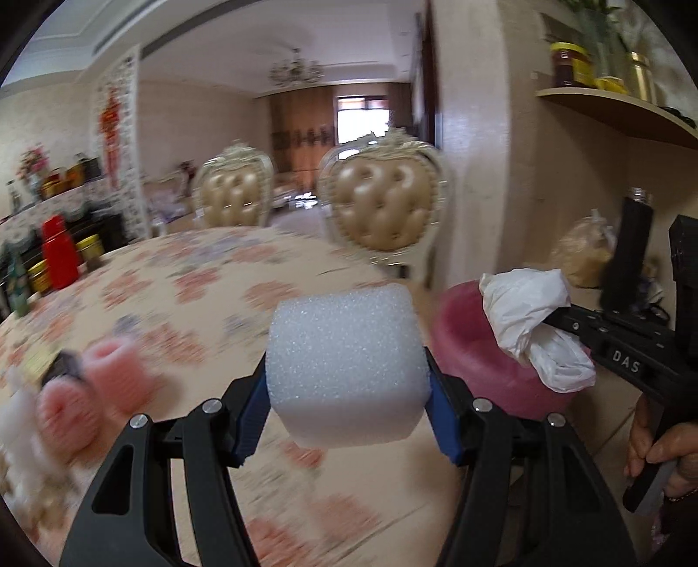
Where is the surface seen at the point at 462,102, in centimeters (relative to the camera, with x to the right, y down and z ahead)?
(40.5, -65.9, 72.9)

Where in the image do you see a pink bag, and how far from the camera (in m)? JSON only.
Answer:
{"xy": [471, 358], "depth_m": 0.262}

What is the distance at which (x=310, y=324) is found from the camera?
4.16 inches

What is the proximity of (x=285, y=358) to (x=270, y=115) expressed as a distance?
6228 mm

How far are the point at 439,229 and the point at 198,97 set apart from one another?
4.405 meters

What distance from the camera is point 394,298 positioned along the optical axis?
0.114 metres

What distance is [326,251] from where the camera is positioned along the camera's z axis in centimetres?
62.0

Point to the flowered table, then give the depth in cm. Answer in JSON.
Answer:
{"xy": [183, 305], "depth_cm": 41.8}

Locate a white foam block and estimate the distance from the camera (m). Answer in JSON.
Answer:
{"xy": [345, 362], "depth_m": 0.093}

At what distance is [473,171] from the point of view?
688 millimetres

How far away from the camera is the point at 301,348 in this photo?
98mm

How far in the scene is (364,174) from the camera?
1006 millimetres

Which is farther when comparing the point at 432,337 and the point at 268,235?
the point at 268,235

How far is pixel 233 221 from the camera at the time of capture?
4.209 feet

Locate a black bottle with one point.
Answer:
(628, 244)

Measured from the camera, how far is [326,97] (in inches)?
175.00

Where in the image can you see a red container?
(59, 252)

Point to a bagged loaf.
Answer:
[580, 252]

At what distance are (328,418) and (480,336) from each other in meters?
0.430

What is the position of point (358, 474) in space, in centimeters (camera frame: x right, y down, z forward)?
(0.8, 15.0, 17.7)

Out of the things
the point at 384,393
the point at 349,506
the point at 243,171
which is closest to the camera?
the point at 384,393

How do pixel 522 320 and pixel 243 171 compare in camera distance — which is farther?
pixel 243 171

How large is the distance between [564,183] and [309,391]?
592mm
